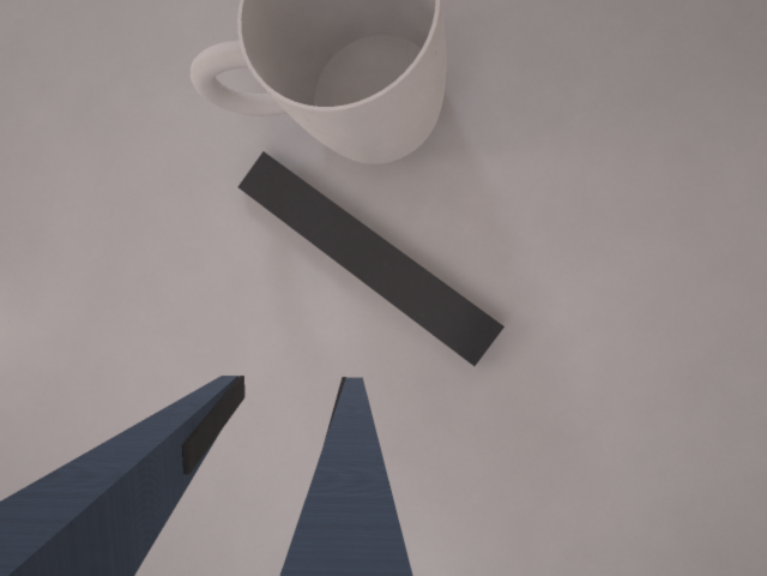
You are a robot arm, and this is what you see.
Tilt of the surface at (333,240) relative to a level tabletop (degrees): 0
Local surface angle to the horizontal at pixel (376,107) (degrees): 90
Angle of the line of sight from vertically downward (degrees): 12
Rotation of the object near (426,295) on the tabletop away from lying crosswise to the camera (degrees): 37
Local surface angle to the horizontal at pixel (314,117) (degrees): 90
